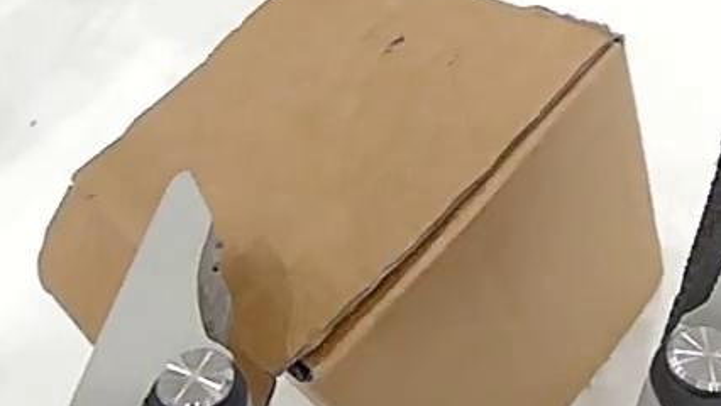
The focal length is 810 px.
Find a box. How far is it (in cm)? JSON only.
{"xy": [418, 166], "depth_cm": 12.9}
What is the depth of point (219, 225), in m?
0.137
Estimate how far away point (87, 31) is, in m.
0.371
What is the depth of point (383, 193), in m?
0.128
